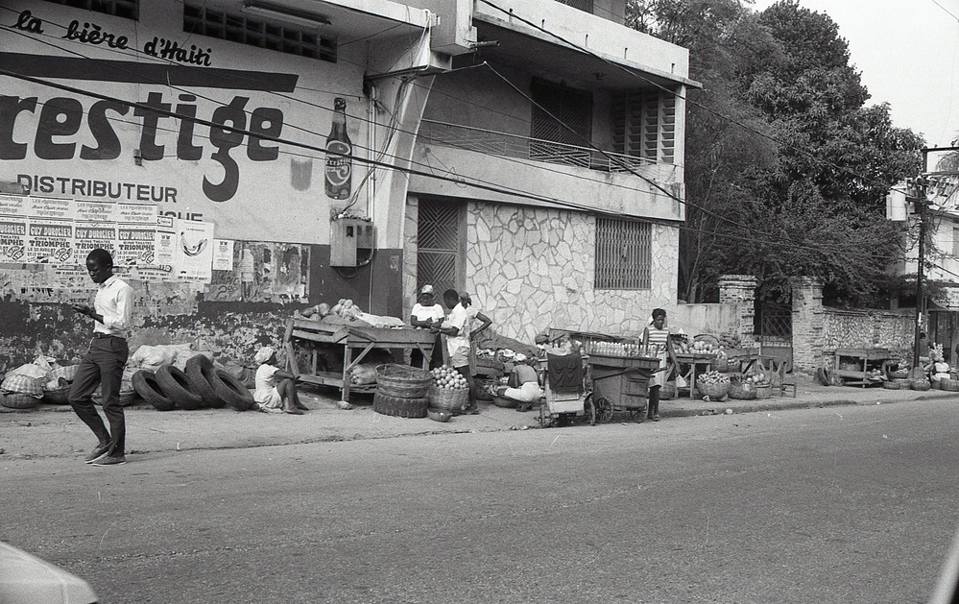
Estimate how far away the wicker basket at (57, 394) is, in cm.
1200.0
